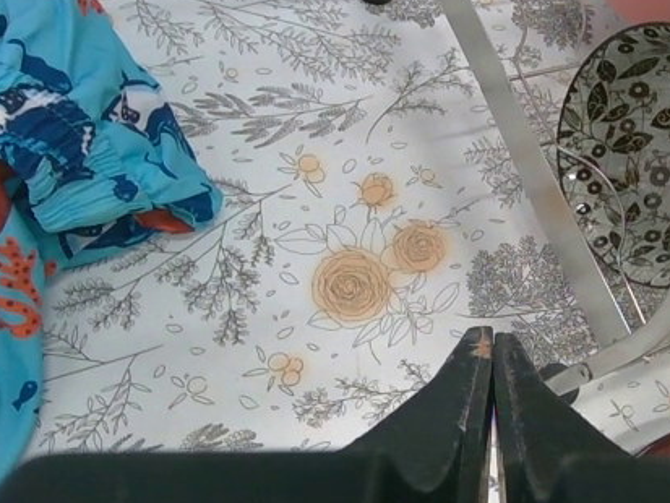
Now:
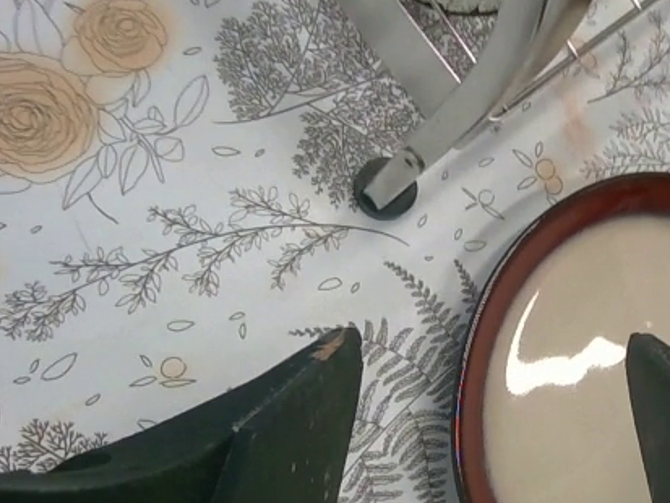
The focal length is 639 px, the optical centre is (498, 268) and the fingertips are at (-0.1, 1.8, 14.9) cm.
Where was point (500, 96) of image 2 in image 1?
[656, 345]
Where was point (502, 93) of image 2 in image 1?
[657, 344]
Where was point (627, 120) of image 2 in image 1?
out of view
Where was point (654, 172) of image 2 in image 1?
out of view
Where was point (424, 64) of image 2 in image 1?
[602, 304]
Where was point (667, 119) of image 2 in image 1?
out of view
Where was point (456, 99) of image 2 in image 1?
[625, 342]
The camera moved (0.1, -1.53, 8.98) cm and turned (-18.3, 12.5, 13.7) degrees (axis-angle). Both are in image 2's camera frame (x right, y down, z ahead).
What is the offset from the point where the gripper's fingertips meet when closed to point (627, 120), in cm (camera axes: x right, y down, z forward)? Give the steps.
Match in image 1: out of view, so can't triangulate
Depth ≈ 29.7 cm
Right of the camera = (x - centre x) * depth / focal length = (627 - 498) * 29.7 / 639 = 6.0 cm
Down from the camera = (y - centre y) * depth / focal length = (120 - 268) * 29.7 / 639 = -6.9 cm
Offset = (right, down, depth) - fingertips = (6.0, -6.9, 29.7) - (-0.1, 1.8, 14.9) = (6.1, -8.7, 14.8) cm
If I closed now, would that point be between the fingertips? no
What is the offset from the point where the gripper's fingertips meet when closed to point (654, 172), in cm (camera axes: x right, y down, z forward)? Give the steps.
Match in image 1: out of view, so can't triangulate
Depth ≈ 27.0 cm
Right of the camera = (x - centre x) * depth / focal length = (654 - 498) * 27.0 / 639 = 6.6 cm
Down from the camera = (y - centre y) * depth / focal length = (172 - 268) * 27.0 / 639 = -4.1 cm
Offset = (right, down, depth) - fingertips = (6.6, -4.1, 27.0) - (-0.1, 1.8, 14.9) = (6.7, -5.9, 12.1) cm
If I closed now, would that point be between the fingertips? no
